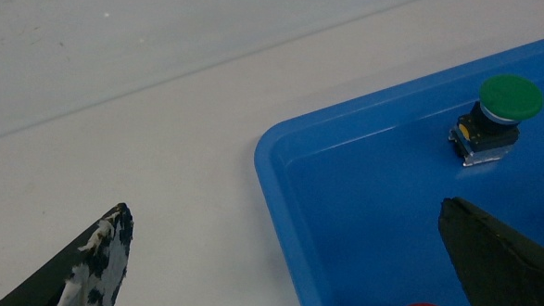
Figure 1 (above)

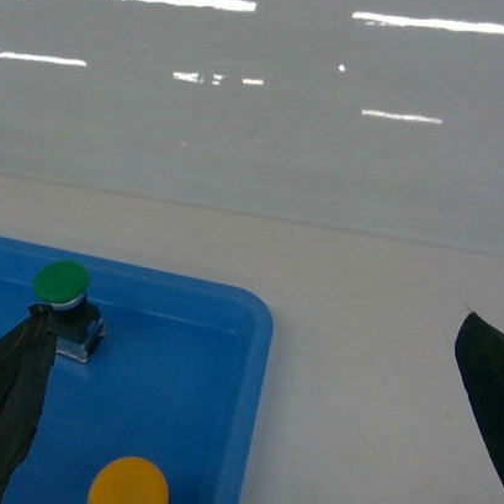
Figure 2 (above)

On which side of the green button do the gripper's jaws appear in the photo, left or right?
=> right
